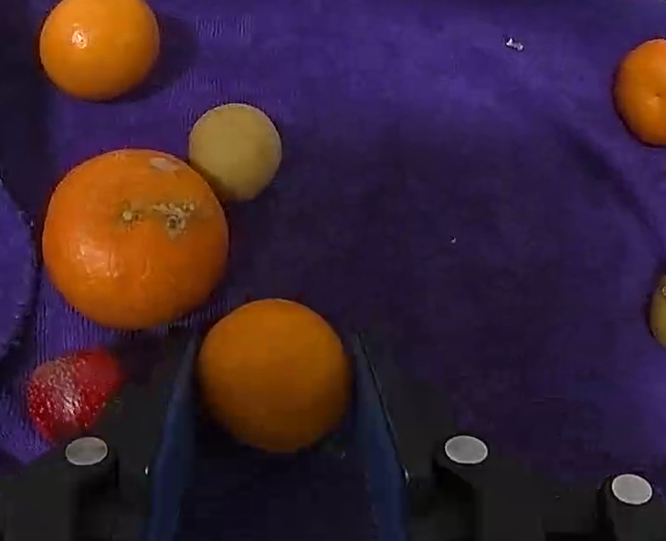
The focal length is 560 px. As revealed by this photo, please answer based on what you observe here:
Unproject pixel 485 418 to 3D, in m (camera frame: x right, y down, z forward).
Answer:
(0.040, 0.039, 0.141)

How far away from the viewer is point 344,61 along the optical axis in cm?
17.5

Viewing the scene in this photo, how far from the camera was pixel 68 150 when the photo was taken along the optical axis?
5.44 inches

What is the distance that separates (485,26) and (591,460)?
0.158m

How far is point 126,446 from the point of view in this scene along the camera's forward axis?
0.080m

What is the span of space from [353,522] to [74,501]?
0.238 feet

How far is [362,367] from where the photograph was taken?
0.107m

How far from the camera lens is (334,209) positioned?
15.2cm

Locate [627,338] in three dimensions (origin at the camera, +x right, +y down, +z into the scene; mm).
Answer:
(95, 24, 163)

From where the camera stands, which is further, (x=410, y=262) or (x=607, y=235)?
(x=607, y=235)

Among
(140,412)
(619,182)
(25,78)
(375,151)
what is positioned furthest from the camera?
(619,182)

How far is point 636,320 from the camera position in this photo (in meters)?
0.166

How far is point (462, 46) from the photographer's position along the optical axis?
19.4cm

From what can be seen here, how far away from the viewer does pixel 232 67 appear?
163mm

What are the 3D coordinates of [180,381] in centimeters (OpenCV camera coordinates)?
(-2.7, 2.1, 9.9)

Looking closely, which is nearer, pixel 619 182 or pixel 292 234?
pixel 292 234

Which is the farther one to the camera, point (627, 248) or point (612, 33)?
point (612, 33)

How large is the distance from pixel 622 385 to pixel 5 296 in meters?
0.174

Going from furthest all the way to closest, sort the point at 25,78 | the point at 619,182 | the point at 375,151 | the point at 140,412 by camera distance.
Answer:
1. the point at 619,182
2. the point at 375,151
3. the point at 25,78
4. the point at 140,412

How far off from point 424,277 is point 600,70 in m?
0.133

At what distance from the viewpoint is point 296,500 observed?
120 mm

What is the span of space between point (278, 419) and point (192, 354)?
21mm

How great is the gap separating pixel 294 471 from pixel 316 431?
1.9cm
